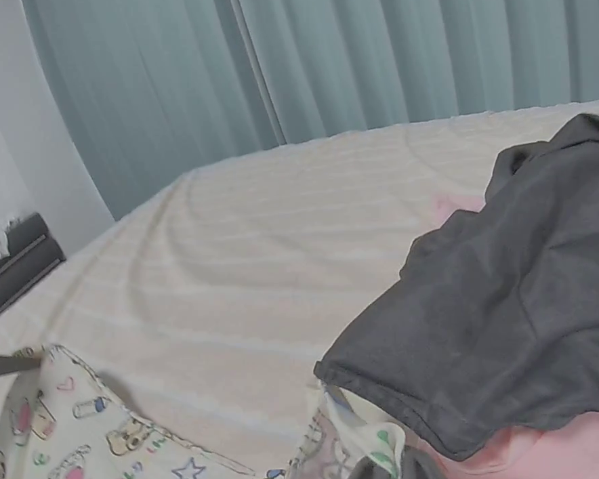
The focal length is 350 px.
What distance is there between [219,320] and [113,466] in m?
0.201

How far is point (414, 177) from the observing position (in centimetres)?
58.5

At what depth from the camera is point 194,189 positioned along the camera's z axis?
114.9cm

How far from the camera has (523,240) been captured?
0.535 feet

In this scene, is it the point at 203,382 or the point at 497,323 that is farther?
the point at 203,382

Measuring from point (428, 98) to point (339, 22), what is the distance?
0.438 meters

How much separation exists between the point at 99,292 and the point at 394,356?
675mm

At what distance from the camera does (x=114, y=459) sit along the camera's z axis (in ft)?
0.814

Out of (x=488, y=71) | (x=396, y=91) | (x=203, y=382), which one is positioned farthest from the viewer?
(x=396, y=91)

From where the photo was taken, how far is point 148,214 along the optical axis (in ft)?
3.585

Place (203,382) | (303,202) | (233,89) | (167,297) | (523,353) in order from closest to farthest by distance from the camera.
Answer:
1. (523,353)
2. (203,382)
3. (167,297)
4. (303,202)
5. (233,89)

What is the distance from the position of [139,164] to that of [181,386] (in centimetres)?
202.8

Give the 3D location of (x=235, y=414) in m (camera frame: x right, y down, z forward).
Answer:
(-0.059, 0.144, 0.277)

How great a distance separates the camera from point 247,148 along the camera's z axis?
5.458 ft

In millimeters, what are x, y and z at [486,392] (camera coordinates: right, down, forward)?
(82, 69, 132)

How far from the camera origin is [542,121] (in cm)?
63.8

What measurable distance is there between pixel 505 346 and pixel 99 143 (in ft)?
8.334

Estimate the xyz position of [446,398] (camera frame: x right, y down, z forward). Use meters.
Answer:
(0.064, 0.072, 0.139)

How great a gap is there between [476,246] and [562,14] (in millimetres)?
1231

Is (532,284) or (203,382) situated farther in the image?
(203,382)

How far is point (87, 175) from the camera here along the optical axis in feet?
7.864

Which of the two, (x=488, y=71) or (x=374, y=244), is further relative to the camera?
(x=488, y=71)

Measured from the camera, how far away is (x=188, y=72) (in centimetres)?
160.0
